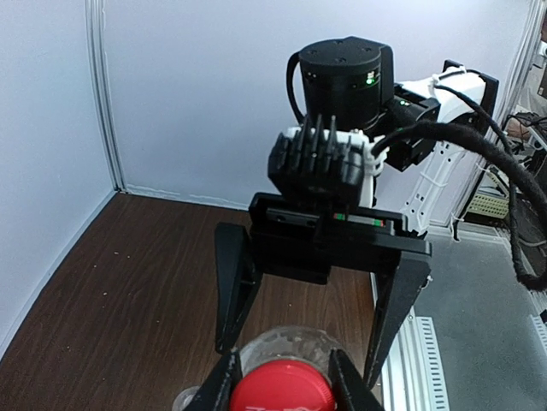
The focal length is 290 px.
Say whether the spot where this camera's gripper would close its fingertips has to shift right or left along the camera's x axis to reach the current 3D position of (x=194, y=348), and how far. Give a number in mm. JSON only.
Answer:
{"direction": "left", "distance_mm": 148}

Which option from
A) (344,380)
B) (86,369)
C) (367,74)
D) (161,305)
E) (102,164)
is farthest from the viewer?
(102,164)

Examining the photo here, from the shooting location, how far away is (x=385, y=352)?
0.14m

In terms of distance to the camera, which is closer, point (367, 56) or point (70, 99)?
point (367, 56)

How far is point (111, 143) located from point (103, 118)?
7.8 cm

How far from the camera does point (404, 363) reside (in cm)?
44.3

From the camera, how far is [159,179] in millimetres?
785

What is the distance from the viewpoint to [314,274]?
0.662ft

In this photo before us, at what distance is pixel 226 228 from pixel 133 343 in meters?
0.40

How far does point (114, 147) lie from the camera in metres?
0.72

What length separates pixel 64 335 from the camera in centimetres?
40.2

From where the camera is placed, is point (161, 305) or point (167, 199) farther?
point (167, 199)

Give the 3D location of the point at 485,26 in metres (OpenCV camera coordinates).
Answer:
(0.451, -0.416, 0.432)

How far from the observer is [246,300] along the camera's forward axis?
0.19 metres

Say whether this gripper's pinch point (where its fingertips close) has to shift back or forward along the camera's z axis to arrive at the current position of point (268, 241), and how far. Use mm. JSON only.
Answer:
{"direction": "forward", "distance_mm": 102}

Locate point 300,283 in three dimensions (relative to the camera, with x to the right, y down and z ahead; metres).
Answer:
(0.040, 0.141, 0.576)

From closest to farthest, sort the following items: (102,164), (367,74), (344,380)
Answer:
(344,380) < (367,74) < (102,164)

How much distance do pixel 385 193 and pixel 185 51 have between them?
627mm

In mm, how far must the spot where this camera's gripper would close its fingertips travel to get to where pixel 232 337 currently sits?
81

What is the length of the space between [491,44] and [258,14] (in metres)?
0.53

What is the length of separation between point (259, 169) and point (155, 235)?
308 millimetres

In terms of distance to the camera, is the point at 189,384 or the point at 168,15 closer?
the point at 189,384

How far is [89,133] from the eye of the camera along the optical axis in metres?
0.62

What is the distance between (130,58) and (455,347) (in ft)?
3.22

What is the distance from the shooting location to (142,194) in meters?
0.76

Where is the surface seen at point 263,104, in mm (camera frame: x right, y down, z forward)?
(-40, -251, 628)

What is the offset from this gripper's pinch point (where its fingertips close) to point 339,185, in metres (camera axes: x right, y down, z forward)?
(0.021, -0.064, 0.015)
